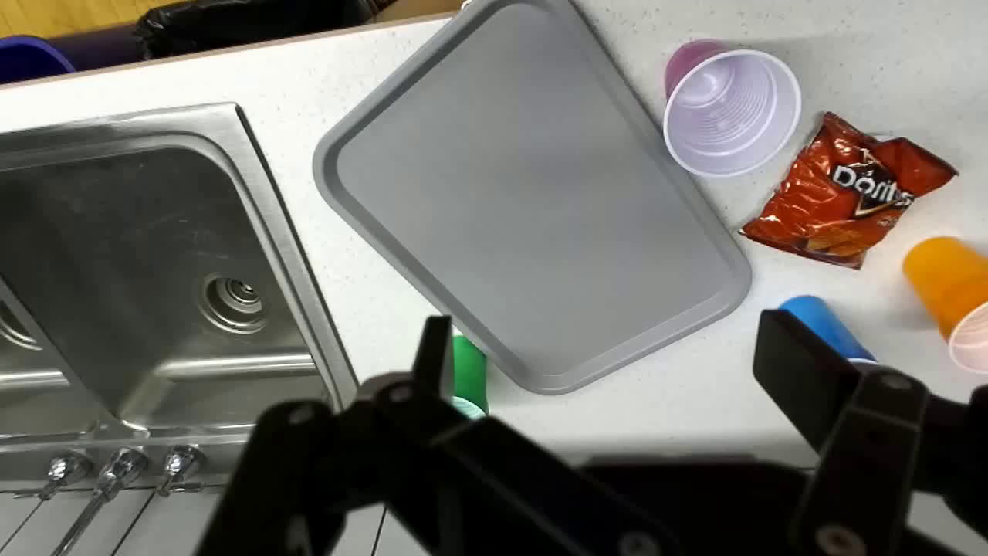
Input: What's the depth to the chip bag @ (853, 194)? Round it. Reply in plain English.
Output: The scene depth at the chip bag @ (853, 194) is 50 cm.
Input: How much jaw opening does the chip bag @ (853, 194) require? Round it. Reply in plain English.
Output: The chip bag @ (853, 194) measures 10 cm across.
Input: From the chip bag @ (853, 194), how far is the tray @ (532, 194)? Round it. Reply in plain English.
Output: The straight-line distance between the chip bag @ (853, 194) and the tray @ (532, 194) is 29 cm.
